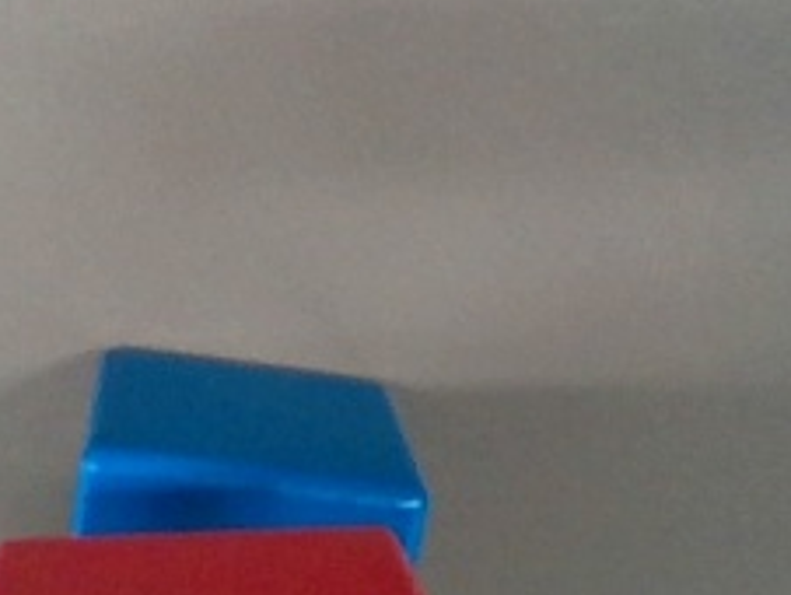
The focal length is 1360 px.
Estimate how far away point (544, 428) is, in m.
0.238
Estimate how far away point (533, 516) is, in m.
0.243
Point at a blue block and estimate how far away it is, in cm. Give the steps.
Location: (204, 442)
Opposite edges: (87, 440), (415, 467)
Size in the image = sqrt((415 - 87)^2 + (467 - 440)^2) = 329 px
Real size: about 4.8 cm
Depth = focal length * real size / size in the image = 1360 * 4.8 / 329 = 19.8 cm
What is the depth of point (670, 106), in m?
0.225
